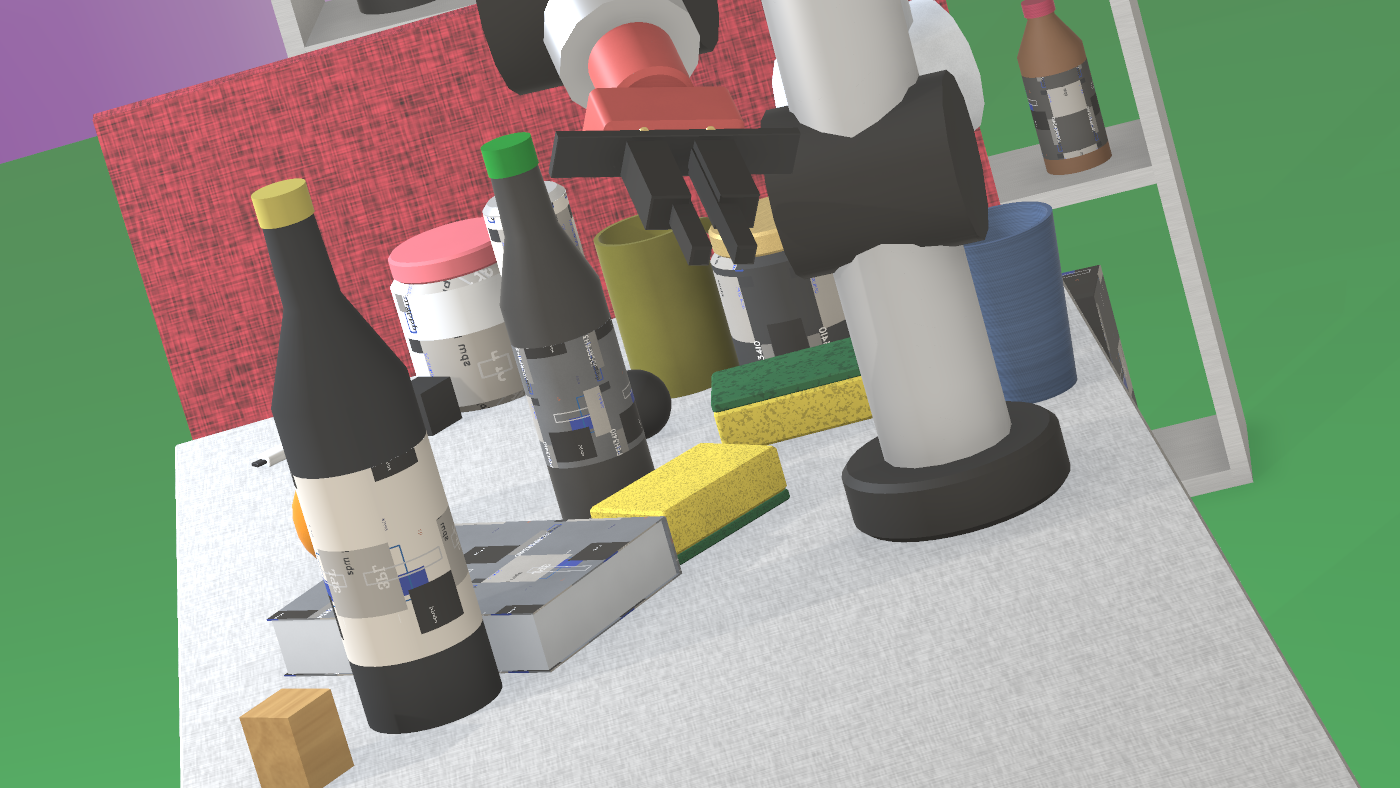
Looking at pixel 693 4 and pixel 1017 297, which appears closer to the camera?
pixel 693 4

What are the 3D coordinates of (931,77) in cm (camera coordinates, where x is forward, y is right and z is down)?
(320.3, 12.6, -17.2)

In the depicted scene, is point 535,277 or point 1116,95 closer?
point 535,277

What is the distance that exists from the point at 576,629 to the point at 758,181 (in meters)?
0.94

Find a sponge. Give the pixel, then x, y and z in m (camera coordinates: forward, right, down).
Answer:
(789, 395), at (3.461, 0.053, 0.001)

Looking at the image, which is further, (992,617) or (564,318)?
(564,318)

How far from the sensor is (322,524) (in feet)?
10.29

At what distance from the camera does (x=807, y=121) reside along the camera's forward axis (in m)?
3.20

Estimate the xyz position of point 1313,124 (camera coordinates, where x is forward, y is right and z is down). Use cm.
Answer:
(655.6, 68.4, -30.1)

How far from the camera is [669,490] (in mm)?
3330

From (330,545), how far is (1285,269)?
3053 mm

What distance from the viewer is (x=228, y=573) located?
11.547 ft

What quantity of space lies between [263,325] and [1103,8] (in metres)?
3.32

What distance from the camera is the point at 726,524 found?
3.33 meters

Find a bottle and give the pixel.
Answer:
(563, 340)

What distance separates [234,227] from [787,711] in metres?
1.14

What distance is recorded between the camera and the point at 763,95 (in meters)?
4.09

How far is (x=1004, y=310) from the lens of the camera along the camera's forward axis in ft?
11.11

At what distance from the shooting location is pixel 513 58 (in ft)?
9.71
